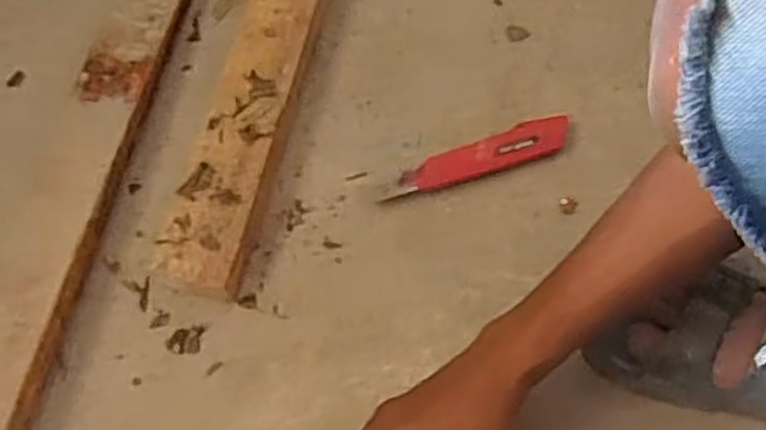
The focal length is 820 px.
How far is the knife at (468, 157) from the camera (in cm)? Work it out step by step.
Edges: (389, 188), (571, 129)
Physical span across the line of sight ≈ 15.6 cm
Span in pixels = sqrt((571 - 389)^2 + (188 - 129)^2) = 191 px
Distance from the camera = focal length * physical span / span in pixels = 820 * 15.6 / 191 = 67.0 cm
